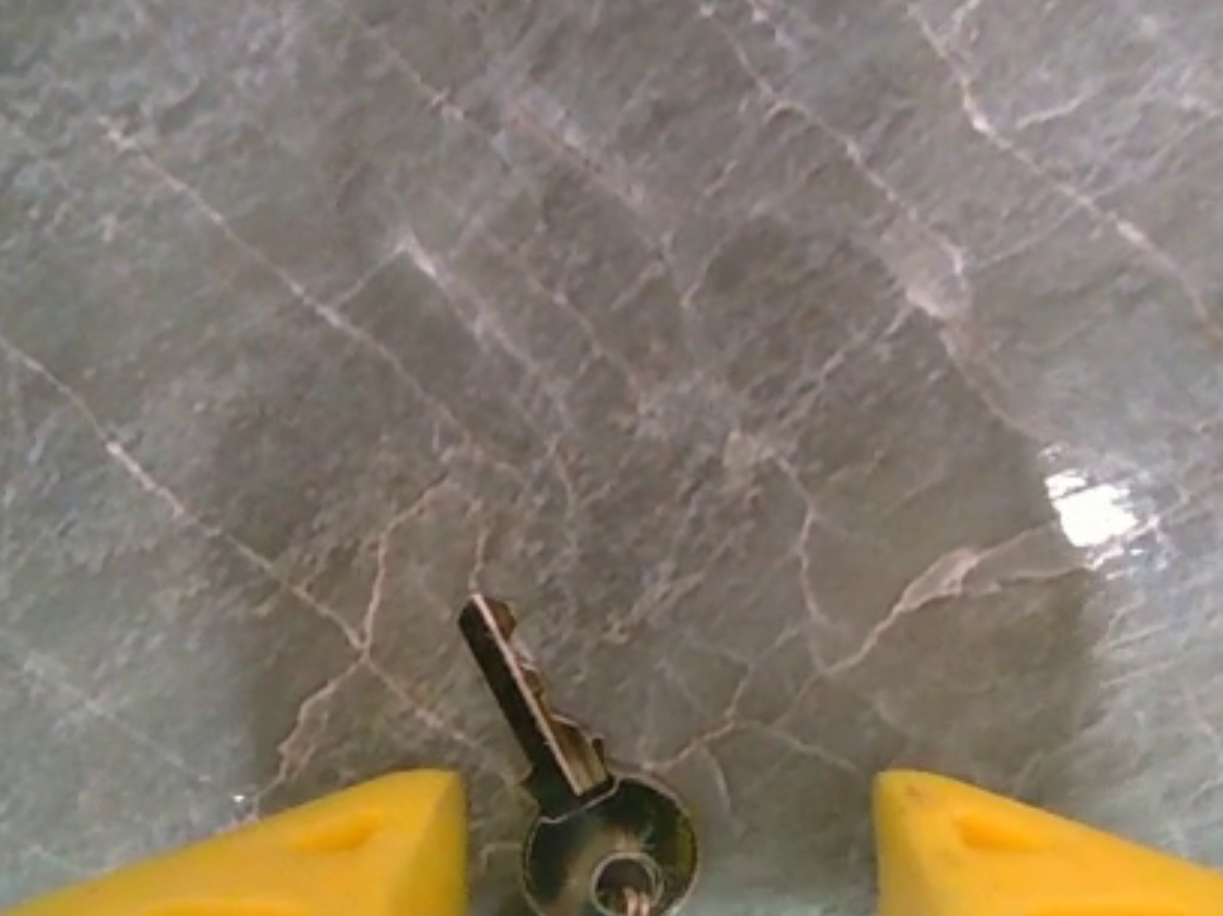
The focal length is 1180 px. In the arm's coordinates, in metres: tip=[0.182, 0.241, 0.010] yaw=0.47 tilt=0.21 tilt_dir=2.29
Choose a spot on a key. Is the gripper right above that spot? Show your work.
Key: at (542, 731)
Going straight down, the gripper lands at: (668, 831)
Gap right in the picture ≈ -0.010 m
Gap up in the picture ≈ 0.009 m
Picture right, in the arm's axes = (cos(yaw), sin(yaw)) = (cos(0.47), sin(0.47)) = (0.892, 0.453)
Picture up, in the arm's axes = (-sin(yaw), cos(yaw)) = (-0.453, 0.892)
Move = gap right · picture right + gap up · picture up = -0.010 · (0.892, 0.453) + 0.009 · (-0.453, 0.892) = (-0.013, 0.003) m
New position = tip + move = (0.182, 0.241) + (-0.013, 0.003) = (0.169, 0.244) m
Length of the move = √((-0.013)² + 0.003²) = 0.013 m
Lined up (within 0.02 m)? 0.013 < 0.02, so yes
